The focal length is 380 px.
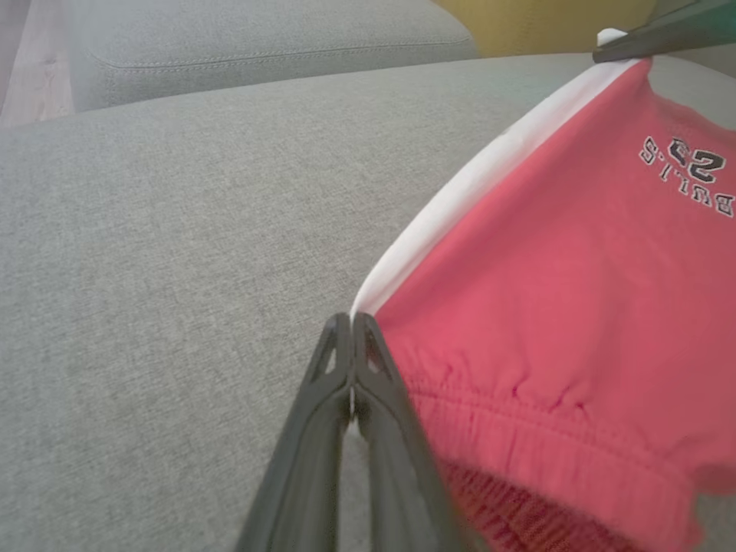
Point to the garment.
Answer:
(587, 307)

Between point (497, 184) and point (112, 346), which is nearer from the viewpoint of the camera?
point (112, 346)

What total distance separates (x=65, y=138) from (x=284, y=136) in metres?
0.132

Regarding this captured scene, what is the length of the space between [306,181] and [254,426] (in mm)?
130

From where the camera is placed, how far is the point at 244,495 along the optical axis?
0.341 feet

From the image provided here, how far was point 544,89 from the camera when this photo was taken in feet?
1.077

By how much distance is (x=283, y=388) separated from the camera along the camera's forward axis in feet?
0.413

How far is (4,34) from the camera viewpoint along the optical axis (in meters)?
1.195

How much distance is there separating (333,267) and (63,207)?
5.34 inches

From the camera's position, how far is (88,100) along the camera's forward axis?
40.3 cm

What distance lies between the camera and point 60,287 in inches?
5.53

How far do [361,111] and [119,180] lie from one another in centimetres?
16.0

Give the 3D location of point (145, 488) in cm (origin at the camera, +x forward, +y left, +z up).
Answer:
(10.1, 6.5, -6.2)

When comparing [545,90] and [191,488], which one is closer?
[191,488]

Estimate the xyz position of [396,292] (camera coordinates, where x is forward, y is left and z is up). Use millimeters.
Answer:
(126, -9, -6)

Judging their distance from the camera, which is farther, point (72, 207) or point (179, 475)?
point (72, 207)

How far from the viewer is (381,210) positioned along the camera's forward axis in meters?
0.192

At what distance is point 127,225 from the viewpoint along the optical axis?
0.167 meters
